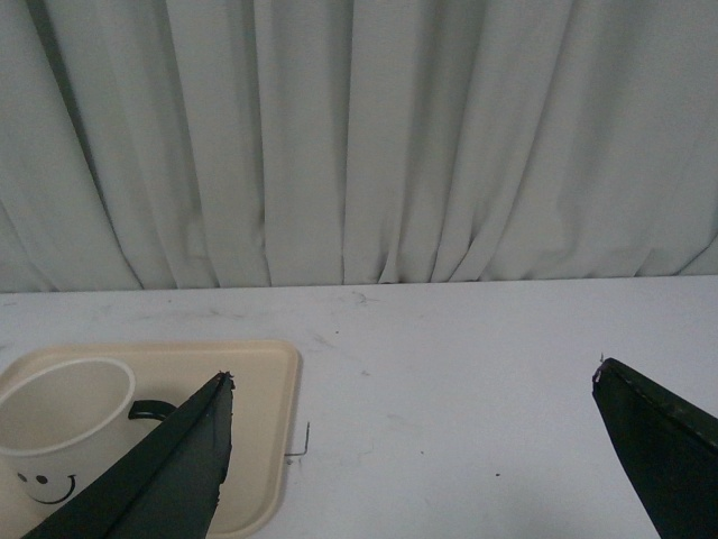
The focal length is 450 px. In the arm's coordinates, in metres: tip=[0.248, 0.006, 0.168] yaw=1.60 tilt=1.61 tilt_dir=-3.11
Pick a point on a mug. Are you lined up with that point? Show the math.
Mug: pixel (56, 451)
Going straight down, the gripper lands: below the image
Gap right in the image ~ -0.202 m
Gap up in the image ~ 0.117 m
Image right, in the arm's axes = (cos(yaw), sin(yaw)) = (cos(1.60), sin(1.60)) = (-0.029, 1.000)
Image up, in the arm's axes = (-sin(yaw), cos(yaw)) = (-1.000, -0.029)
Move = gap right * image right + gap up * image up = -0.202 * (-0.029, 1.000) + 0.117 * (-1.000, -0.029) = (-0.111, -0.205) m
Target = tip + move = (0.248, 0.006) + (-0.111, -0.205) = (0.137, -0.199) m
Length of the move = sqrt((-0.111)**2 + (-0.205)**2) = 0.233 m
Lined up (within 0.02 m)? 0.233 >= 0.02, so no
